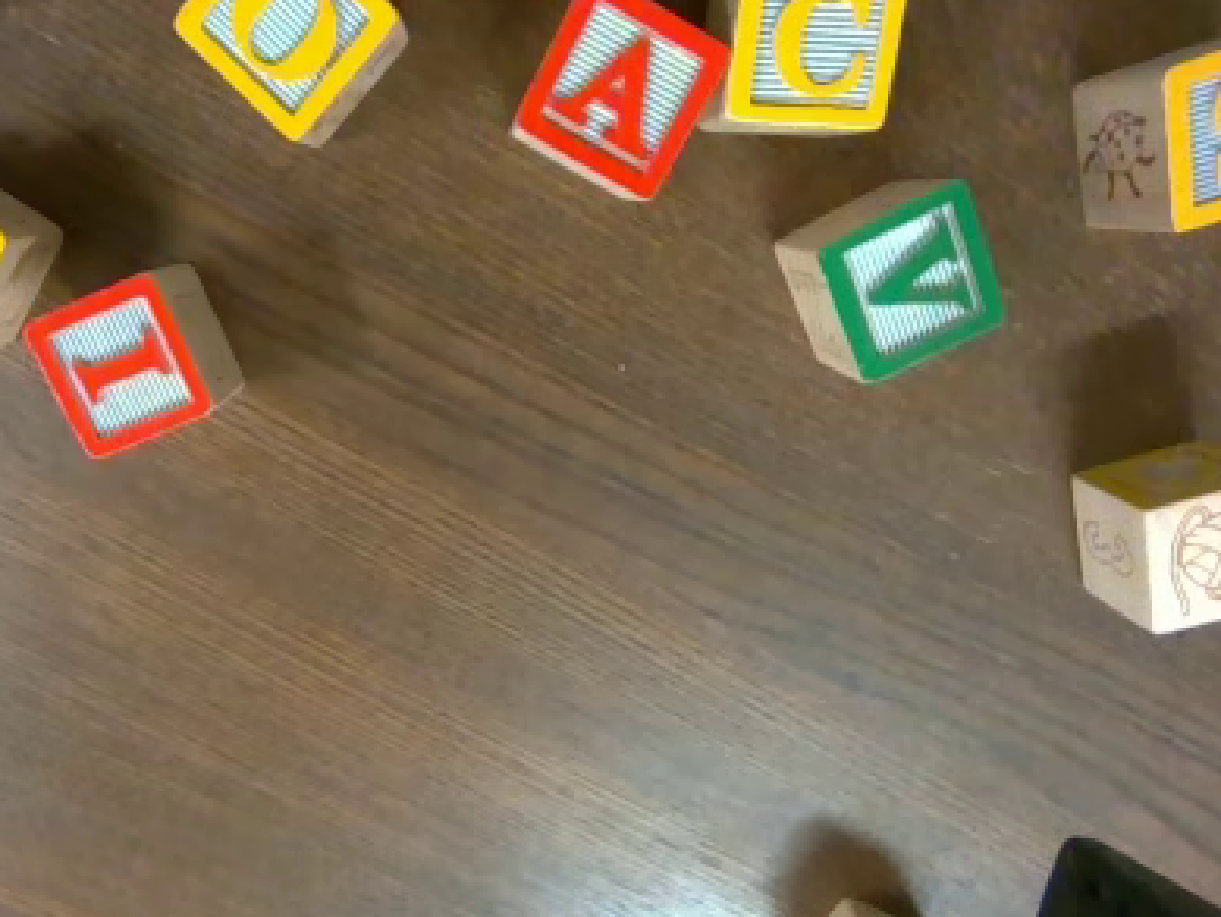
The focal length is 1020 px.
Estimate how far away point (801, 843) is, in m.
0.277
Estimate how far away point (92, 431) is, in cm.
20.9
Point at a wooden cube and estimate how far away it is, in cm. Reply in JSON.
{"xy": [1203, 124], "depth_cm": 18.7}
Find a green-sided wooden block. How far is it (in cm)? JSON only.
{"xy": [889, 268], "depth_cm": 19.8}
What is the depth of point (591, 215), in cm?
22.3
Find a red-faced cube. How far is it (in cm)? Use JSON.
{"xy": [632, 70], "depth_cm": 18.6}
